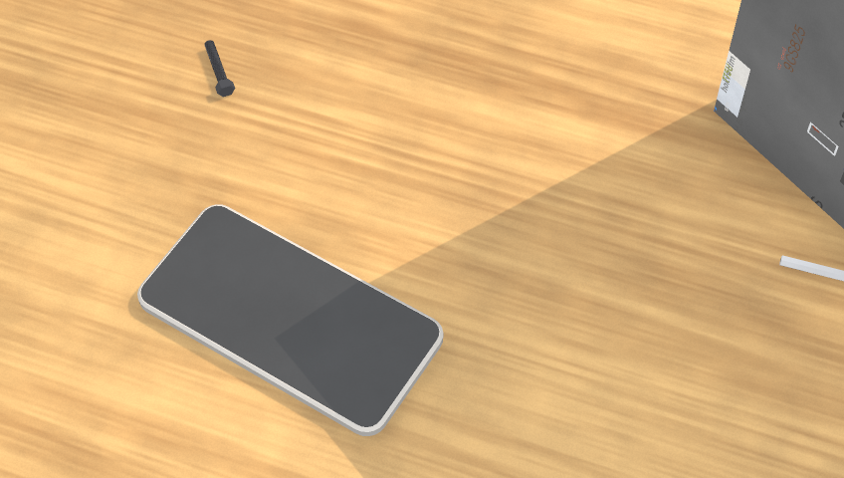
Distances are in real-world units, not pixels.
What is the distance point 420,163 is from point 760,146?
0.189 meters

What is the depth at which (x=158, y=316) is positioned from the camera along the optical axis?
31.12 inches

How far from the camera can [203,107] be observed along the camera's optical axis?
2.850 ft

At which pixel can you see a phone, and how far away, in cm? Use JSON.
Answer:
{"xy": [292, 319], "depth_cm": 78.5}

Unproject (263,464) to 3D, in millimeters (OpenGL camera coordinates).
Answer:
(-79, -112, -752)

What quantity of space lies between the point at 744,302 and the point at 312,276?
228 millimetres

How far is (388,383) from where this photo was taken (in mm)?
765

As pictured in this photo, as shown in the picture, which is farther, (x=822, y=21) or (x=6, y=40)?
(x=6, y=40)

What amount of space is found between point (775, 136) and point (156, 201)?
13.42 inches

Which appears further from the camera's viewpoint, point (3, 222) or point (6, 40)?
point (6, 40)

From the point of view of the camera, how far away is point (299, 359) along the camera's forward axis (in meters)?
0.773

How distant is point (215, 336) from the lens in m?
0.781

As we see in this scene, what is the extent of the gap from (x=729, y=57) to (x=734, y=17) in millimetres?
89

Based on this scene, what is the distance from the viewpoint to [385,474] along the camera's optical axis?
29.44 inches

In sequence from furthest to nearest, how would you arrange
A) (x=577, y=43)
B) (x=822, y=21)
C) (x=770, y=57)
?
(x=577, y=43) > (x=770, y=57) > (x=822, y=21)

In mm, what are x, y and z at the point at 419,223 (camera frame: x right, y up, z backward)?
(-1, 8, -825)

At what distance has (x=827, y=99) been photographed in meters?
0.766

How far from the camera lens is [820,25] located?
0.738 metres
